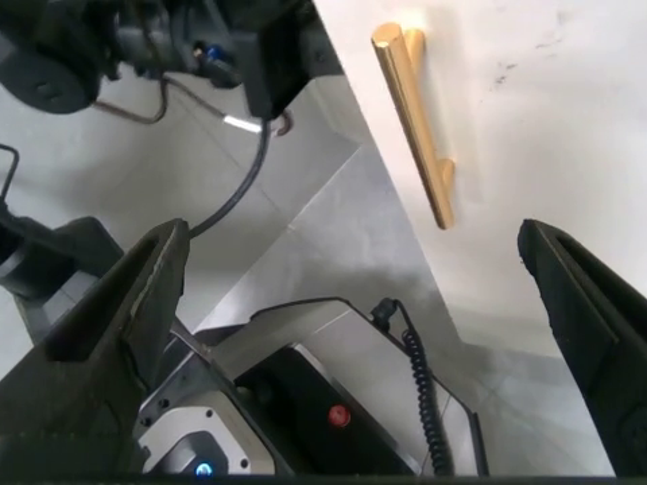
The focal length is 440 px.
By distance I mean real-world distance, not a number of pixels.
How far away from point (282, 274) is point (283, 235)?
9.2 centimetres

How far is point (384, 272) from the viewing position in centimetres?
88.9

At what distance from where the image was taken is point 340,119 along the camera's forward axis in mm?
890

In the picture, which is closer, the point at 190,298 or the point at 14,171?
the point at 14,171

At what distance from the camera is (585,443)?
2.131 ft

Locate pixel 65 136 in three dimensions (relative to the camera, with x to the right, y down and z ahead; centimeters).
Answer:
(-36.4, -15.0, 62.2)

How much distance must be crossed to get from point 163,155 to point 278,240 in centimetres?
35.9

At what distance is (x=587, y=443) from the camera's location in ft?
2.13

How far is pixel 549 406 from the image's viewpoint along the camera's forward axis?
0.69 m

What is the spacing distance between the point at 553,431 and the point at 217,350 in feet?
1.74

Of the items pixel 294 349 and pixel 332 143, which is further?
pixel 332 143

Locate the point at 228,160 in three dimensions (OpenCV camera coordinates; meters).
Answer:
(-0.174, -0.150, 0.812)

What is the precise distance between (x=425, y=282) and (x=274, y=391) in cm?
37.3

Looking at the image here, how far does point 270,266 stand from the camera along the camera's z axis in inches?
39.64

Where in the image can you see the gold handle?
(414,121)

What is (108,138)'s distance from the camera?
658 mm

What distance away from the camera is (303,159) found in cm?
92.1

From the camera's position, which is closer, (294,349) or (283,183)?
(294,349)
